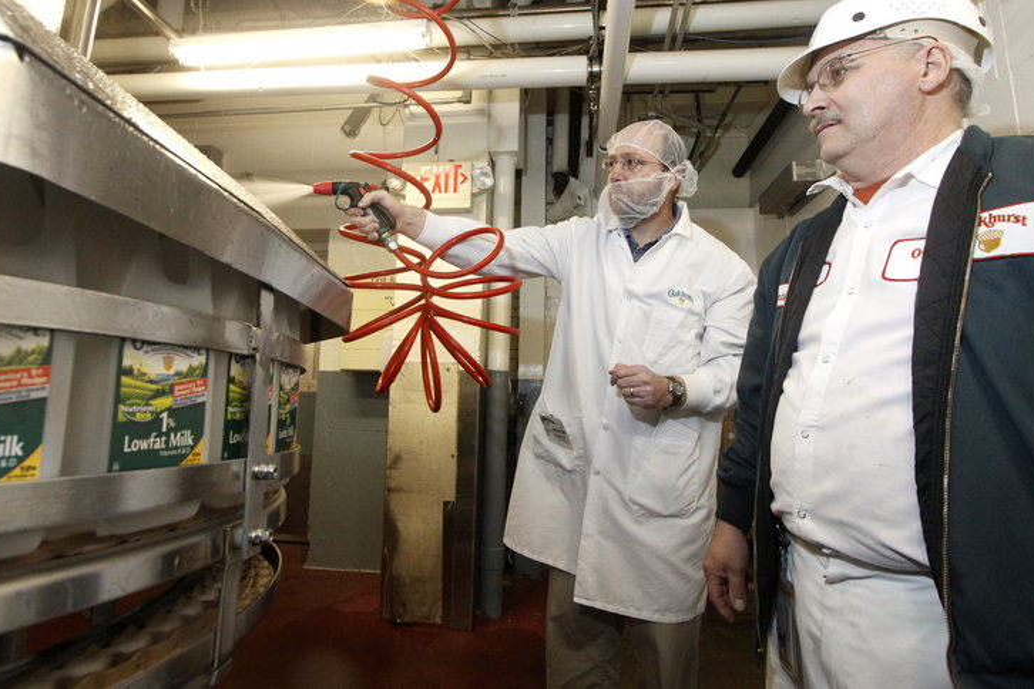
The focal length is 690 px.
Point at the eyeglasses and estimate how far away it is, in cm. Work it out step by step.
Position in the image: (842, 69)
Opposite edges: (796, 101), (925, 36)
Size in pixels = √((925 - 796)² + (101 - 36)²) = 144 px
Actual size ≈ 20.0 cm
Distance from the camera = focal length · actual size / size in pixels = 690 · 20.0 / 144 = 95.8 cm
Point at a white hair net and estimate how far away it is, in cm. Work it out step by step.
Position in the image: (660, 150)
Opposite edges: (627, 125), (695, 177)
Size in pixels = √((695 - 627)² + (177 - 125)²) = 86 px
Actual size ≈ 17.7 cm
Distance from the camera = focal length · actual size / size in pixels = 690 · 17.7 / 86 = 142.0 cm
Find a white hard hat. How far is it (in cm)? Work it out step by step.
Position in the image: (893, 24)
Opposite edges: (776, 79), (984, 16)
Size in pixels = √((984 - 776)² + (79 - 16)²) = 217 px
Actual size ≈ 29.2 cm
Distance from the camera = focal length · actual size / size in pixels = 690 · 29.2 / 217 = 92.8 cm
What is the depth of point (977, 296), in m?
0.75
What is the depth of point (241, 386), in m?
0.70
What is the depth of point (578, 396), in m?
1.30
